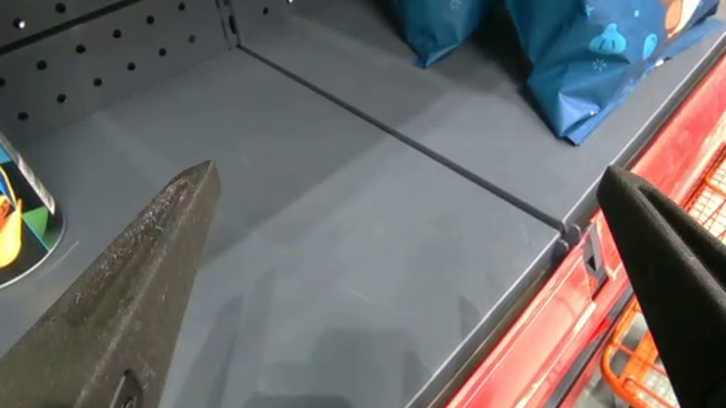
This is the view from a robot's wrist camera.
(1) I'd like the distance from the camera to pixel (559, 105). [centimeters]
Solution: 29.1 cm
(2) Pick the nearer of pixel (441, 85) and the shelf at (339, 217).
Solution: the shelf at (339, 217)
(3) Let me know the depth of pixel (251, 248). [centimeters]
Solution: 25.3 cm
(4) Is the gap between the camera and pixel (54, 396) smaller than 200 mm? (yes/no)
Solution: yes
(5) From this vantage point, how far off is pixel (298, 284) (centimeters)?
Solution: 23.8 cm
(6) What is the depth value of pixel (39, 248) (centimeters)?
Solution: 24.7 cm
